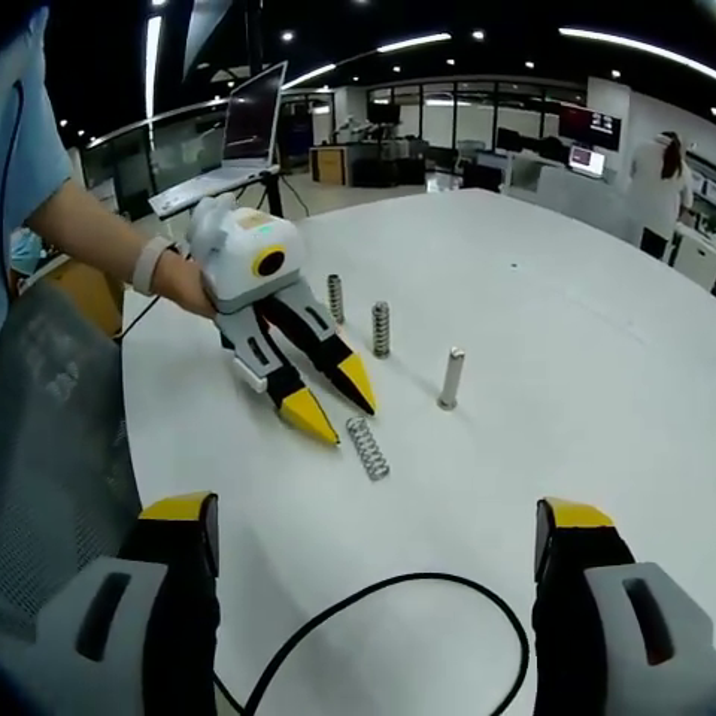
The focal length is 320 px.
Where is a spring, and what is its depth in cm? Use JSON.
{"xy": [369, 454], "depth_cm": 22.6}
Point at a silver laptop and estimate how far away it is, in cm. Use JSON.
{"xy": [236, 175], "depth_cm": 54.0}
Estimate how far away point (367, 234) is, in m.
0.589
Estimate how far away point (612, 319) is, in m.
0.364
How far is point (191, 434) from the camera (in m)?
0.245
